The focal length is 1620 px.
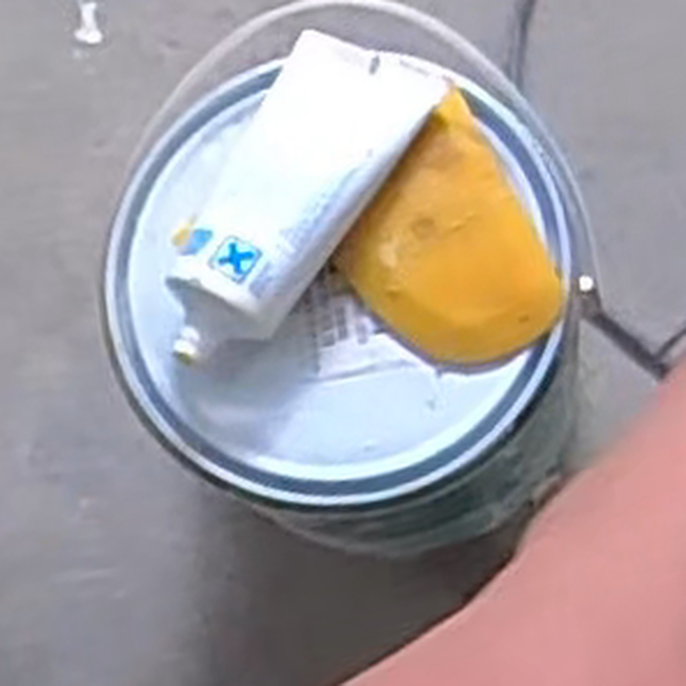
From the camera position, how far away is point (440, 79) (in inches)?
21.61

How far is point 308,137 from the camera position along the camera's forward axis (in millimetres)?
539

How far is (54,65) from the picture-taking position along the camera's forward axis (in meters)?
0.76

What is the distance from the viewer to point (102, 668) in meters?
0.69

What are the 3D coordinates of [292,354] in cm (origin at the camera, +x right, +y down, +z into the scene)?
(-1.6, 0.4, 53.8)

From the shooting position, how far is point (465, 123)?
541mm

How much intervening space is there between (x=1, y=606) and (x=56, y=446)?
69 millimetres

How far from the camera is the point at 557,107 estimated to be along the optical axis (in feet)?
2.35

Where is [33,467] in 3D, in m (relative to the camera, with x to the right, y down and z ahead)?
(-0.130, 0.052, 0.712)

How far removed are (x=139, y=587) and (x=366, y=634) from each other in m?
0.10

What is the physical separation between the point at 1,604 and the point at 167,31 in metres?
0.26

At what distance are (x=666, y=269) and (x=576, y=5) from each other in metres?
0.13

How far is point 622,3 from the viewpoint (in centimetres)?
72.4

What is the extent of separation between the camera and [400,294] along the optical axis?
1.747 ft

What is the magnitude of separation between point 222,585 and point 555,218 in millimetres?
234

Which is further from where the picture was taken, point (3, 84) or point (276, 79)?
point (3, 84)

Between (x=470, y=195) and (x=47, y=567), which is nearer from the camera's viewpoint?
(x=470, y=195)

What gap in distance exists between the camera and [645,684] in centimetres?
26.7

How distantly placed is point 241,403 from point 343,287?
0.164ft

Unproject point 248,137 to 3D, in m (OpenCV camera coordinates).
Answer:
(-0.031, -0.069, 0.546)
